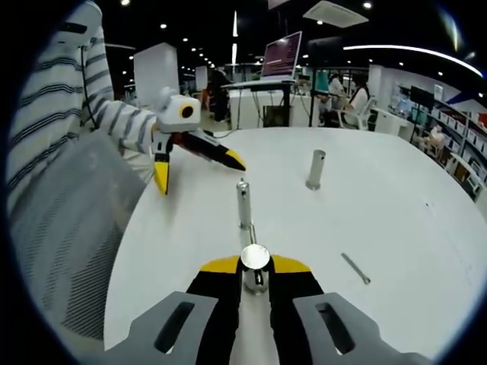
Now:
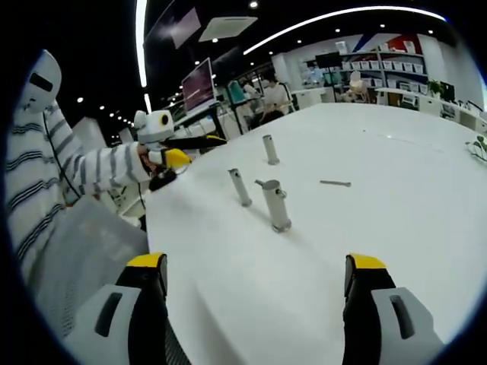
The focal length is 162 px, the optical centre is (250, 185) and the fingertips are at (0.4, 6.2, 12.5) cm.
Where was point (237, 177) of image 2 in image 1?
[245, 198]
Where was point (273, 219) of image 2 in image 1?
[248, 280]
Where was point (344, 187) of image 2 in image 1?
[361, 282]
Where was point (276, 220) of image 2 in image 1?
[250, 284]
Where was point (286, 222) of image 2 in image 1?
[261, 287]
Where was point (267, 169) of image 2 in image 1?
[300, 191]
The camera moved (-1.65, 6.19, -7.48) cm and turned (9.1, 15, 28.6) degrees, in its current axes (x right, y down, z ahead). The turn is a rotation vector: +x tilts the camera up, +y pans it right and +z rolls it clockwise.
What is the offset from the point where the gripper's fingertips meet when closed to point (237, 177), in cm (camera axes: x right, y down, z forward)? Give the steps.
Same point in image 1: (245, 198)
Lens distortion: small
Corrected for the turn = (245, 198) rotated by (-9.1, -15, -28.6) degrees = (216, 236)
Parallax in y = 236 - 177 = 59 px
Pixels from centre = 236 - 185 = 51 px
Depth = (focal length · move down - pixels from centre · move ahead) / parallax = (162 · 6.19 - 51 · (-7.48)) / 59 = (1002.78 - (-381.48)) / 59 = 1384.26 / 59 = 23.5 cm
Right of the camera = (x - centre x) · depth / focal length = (237 - 250) · 23.5 / 162 = -1.9 cm
Down from the camera = (y - centre y) · depth / focal length = (177 - 185) · 23.5 / 162 = -1.2 cm
From the fingertips = (right, down, depth) - fingertips = (-1.9, -1.2, 23.5) - (0.4, 6.2, 12.5) = (-2.3, -7.4, 11.0) cm
If I closed now, would that point be between the fingertips? no
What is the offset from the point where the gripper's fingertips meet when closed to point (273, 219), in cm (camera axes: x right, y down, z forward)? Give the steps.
Same point in image 1: (248, 280)
Lens distortion: too large to triangulate
Estimated depth ≈ 18.9 cm
Right of the camera = (x - centre x) · depth / focal length = (273 - 250) · 18.9 / 162 = 2.7 cm
Down from the camera = (y - centre y) · depth / focal length = (219 - 185) · 18.9 / 162 = 4.0 cm
From the fingertips = (right, down, depth) - fingertips = (2.7, 4.0, 18.9) - (0.4, 6.2, 12.5) = (2.3, -2.2, 6.4) cm
If I closed now, would that point be between the fingertips? no
